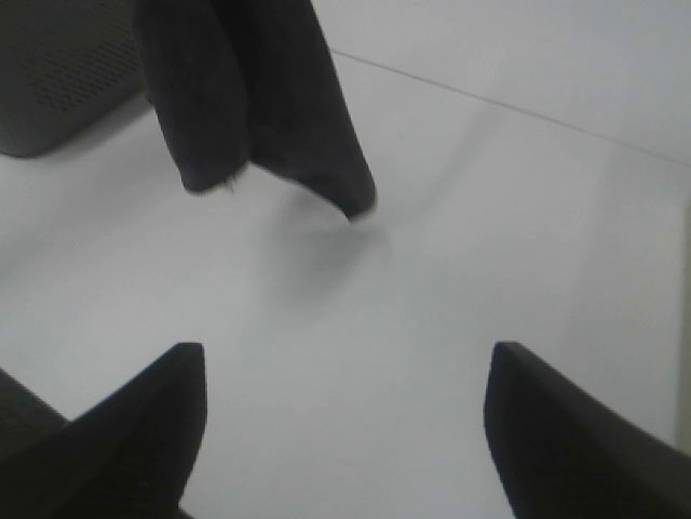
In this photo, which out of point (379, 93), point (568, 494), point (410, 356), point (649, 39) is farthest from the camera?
point (649, 39)

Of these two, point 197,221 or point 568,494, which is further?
point 197,221

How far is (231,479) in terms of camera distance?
0.32 metres

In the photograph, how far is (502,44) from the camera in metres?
0.65

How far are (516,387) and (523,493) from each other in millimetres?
19

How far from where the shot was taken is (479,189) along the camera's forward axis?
1.593 feet

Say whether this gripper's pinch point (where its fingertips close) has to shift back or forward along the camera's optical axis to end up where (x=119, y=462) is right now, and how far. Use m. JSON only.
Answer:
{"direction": "back", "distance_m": 0.042}

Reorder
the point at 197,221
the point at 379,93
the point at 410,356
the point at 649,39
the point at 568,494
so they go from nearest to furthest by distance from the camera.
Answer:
the point at 568,494 → the point at 410,356 → the point at 197,221 → the point at 379,93 → the point at 649,39

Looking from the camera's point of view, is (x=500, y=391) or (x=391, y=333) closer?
(x=500, y=391)

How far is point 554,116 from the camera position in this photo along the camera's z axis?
0.56 metres

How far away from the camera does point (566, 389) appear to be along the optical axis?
9.4 cm

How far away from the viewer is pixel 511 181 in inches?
19.44

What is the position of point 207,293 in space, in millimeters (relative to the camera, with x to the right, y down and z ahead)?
(-102, 39, 401)

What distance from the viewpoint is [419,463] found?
1.090 feet

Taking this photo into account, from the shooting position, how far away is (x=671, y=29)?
2.246ft

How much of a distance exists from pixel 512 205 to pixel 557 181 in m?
0.06

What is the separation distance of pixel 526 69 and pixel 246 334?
445 millimetres

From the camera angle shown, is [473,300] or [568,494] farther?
[473,300]

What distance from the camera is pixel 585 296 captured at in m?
0.41

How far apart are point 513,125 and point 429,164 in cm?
10.9

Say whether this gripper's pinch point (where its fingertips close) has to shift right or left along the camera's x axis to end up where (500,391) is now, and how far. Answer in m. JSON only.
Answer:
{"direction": "right", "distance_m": 0.032}

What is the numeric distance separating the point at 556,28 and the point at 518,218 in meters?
0.34

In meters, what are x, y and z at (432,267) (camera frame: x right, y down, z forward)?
(0.068, 0.021, 0.427)

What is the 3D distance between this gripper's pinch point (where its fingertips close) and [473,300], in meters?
0.31

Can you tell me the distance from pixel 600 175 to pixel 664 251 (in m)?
0.09

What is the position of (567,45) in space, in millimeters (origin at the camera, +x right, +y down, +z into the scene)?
(264, -232, 651)

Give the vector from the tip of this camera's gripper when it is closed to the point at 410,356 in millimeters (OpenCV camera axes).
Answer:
(45, 49, 258)
